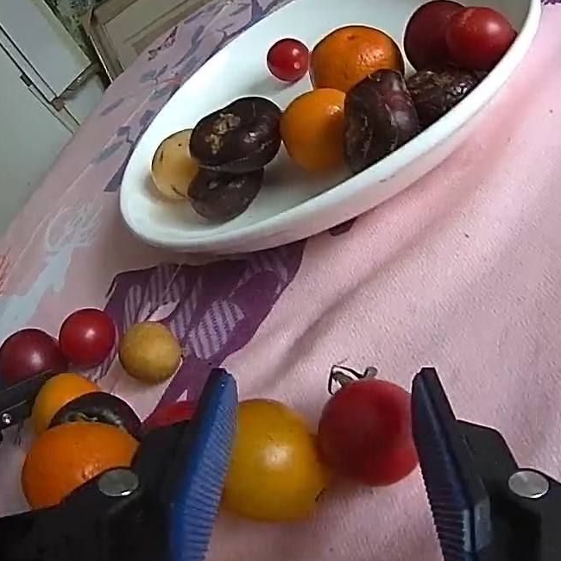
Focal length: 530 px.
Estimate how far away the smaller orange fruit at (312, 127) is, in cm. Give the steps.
Physical size ~ 3.6 cm
Opposite edges: (311, 171), (313, 90)
Apparent size = sqrt((313 - 311)**2 + (171 - 90)**2) = 81 px
Distance = focal length * physical size / apparent size = 530 * 3.6 / 81 = 23.6 cm
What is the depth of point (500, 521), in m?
0.07
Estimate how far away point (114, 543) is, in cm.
6.3
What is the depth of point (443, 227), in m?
0.19
